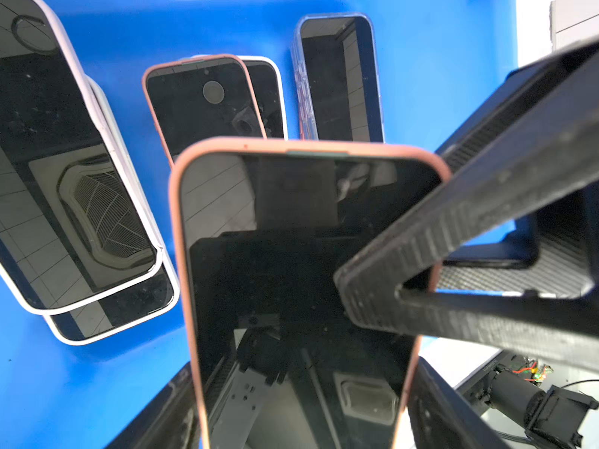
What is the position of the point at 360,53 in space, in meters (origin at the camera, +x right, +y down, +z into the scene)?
(0.052, -0.138, 0.218)

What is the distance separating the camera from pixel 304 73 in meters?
0.204

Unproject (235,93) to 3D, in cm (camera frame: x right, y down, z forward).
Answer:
(-4.7, -8.9, 18.2)

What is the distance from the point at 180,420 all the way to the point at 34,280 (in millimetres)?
136

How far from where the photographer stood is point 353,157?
66 millimetres

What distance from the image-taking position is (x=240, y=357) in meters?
0.082

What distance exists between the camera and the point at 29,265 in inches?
5.45

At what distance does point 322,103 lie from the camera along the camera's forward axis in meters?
0.213

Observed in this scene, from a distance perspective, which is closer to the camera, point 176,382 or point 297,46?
point 176,382

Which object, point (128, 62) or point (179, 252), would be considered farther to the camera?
point (128, 62)

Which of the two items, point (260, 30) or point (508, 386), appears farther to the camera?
point (508, 386)

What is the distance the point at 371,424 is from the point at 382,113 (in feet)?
0.737

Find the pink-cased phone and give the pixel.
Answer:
[296, 252]

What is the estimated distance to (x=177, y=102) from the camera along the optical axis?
0.553 ft

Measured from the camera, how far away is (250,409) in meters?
0.086

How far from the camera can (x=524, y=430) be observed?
0.399m

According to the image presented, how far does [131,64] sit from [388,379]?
0.235 m

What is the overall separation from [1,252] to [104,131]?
0.264 feet
